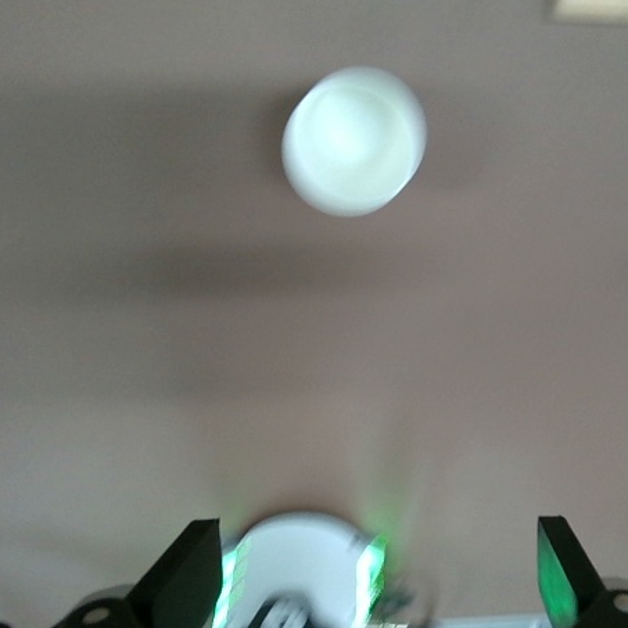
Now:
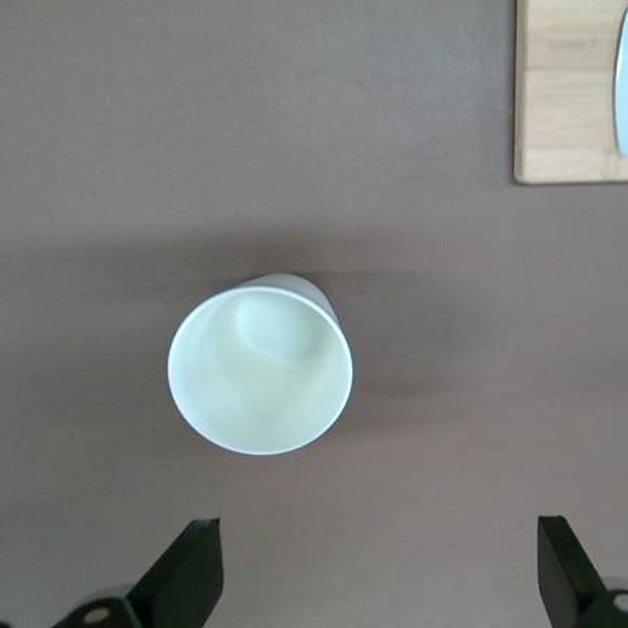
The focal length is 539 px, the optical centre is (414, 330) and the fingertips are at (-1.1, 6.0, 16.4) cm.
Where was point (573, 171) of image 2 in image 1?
[602, 3]
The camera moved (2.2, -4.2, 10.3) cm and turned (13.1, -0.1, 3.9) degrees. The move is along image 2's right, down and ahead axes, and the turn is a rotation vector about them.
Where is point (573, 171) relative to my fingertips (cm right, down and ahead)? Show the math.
Same point in image 1: (602, 3)
Lens distortion: too large to triangulate
Estimated depth ~ 28.1 cm
Right of the camera = (x - centre x) * depth / focal length = (573 - 414) * 28.1 / 539 = 8.3 cm
Down from the camera = (y - centre y) * depth / focal length = (171 - 330) * 28.1 / 539 = -8.3 cm
From the fingertips = (right, down, depth) - fingertips = (8.3, -8.3, 28.1) - (-1.1, 6.0, 16.4) = (9.4, -14.3, 11.7) cm
Between the fingers? no
